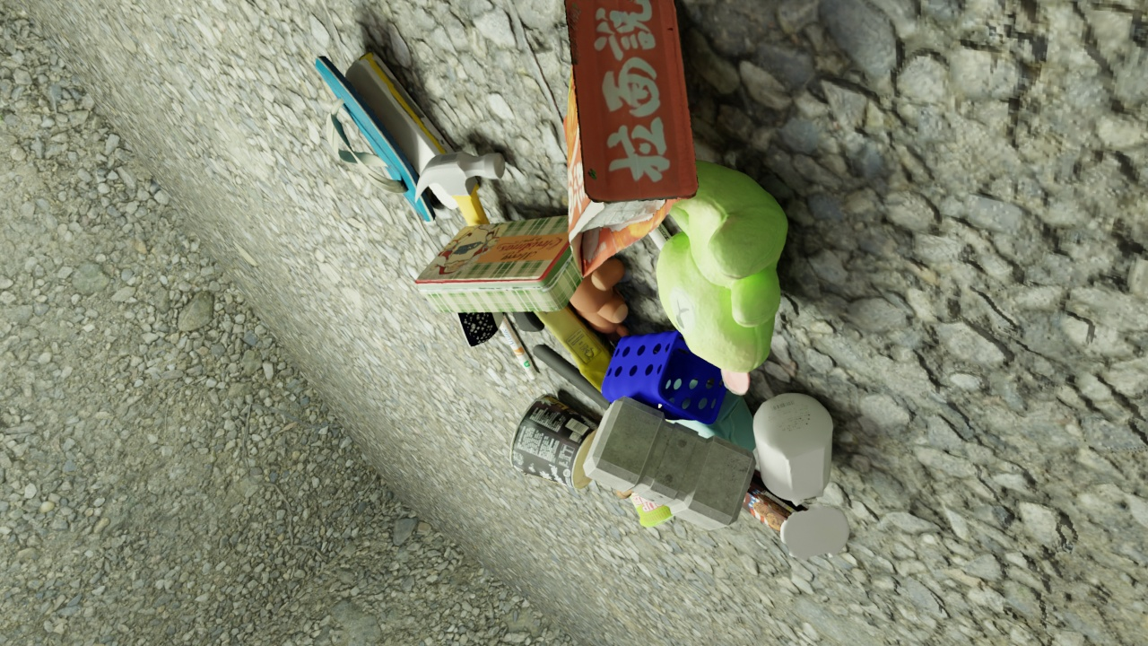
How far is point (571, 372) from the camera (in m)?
1.206
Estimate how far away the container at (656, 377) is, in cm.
90.5
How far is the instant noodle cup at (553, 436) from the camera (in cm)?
129.4
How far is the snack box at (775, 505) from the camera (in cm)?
102.3
